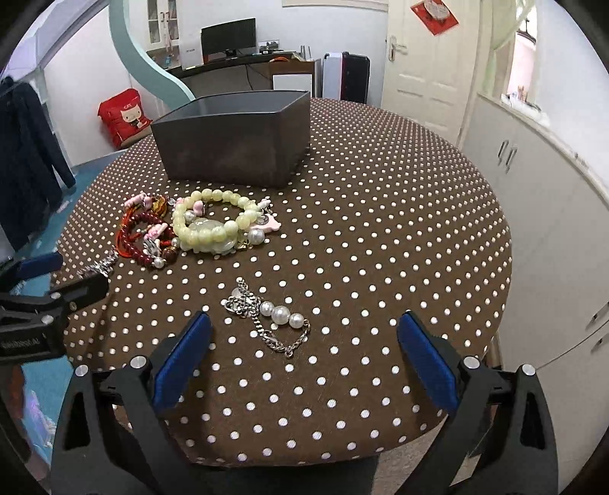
From the lens, the surface at (241, 120) is about 15.4 cm away.
From where the picture was taken, the surface at (263, 419) is about 8.5 cm away.
The surface at (149, 80) has a depth from the camera of 55.5 cm.
The distance between the camera and the surface at (292, 153) comes out to 19.4 cm.
